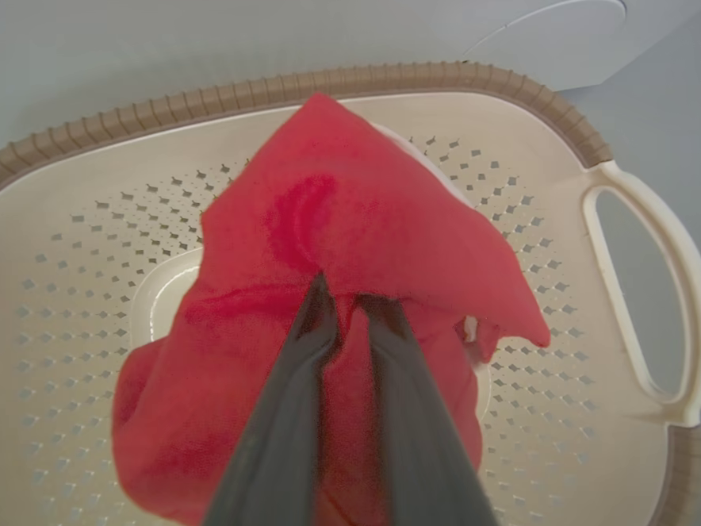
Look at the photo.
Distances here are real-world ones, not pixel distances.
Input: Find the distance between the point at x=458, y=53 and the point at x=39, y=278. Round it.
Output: 25 centimetres
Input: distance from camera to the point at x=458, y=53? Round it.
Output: 22 centimetres
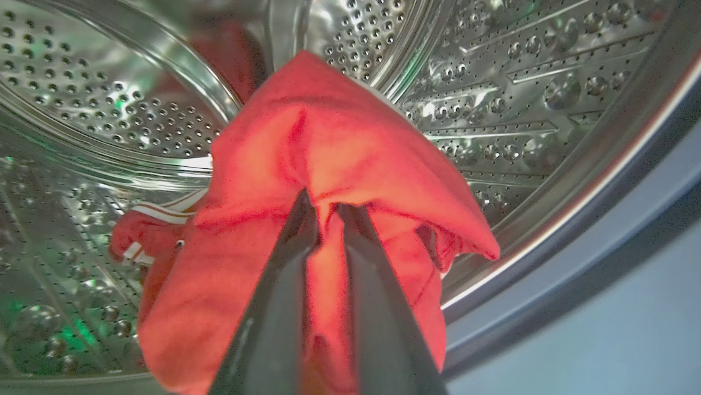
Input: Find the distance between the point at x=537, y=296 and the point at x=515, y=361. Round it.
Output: 4 centimetres
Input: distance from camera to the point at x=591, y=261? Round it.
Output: 16 centimetres
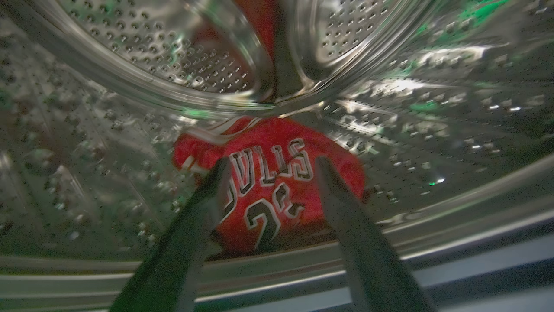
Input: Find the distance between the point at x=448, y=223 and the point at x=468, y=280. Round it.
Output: 4 centimetres
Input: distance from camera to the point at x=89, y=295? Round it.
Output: 11 centimetres
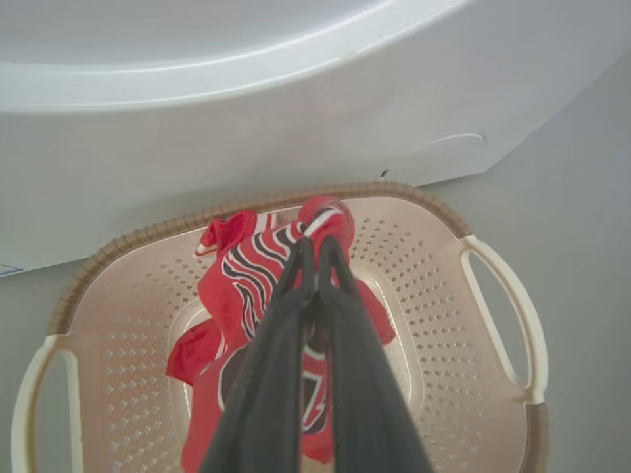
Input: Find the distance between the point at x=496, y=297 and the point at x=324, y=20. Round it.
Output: 36 centimetres
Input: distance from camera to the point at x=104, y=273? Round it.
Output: 23 centimetres
